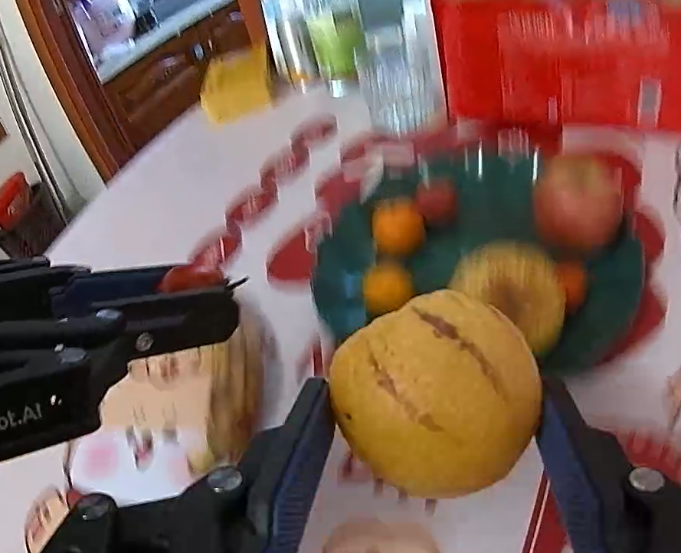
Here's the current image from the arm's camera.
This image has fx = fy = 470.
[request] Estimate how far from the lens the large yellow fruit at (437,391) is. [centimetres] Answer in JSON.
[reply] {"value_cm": 9.5}
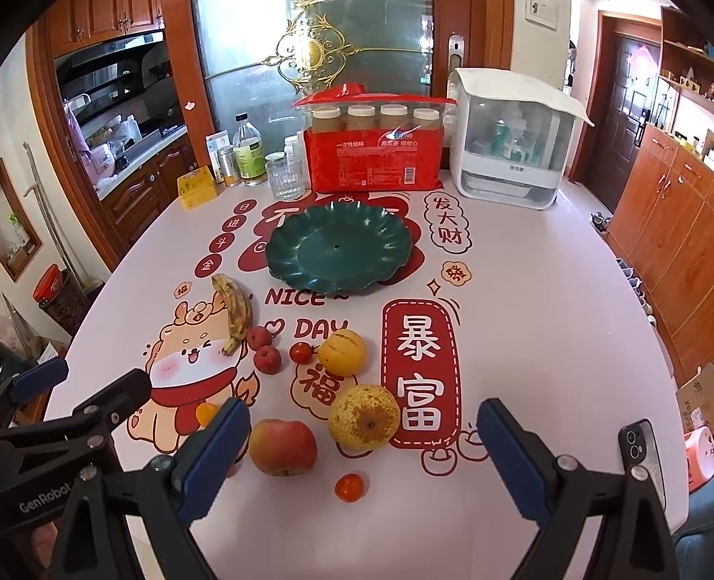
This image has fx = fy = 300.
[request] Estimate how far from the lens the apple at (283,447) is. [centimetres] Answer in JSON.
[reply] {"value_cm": 23.1}
